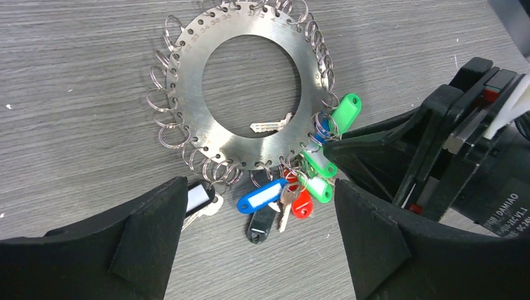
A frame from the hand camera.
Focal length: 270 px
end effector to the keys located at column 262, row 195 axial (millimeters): 35
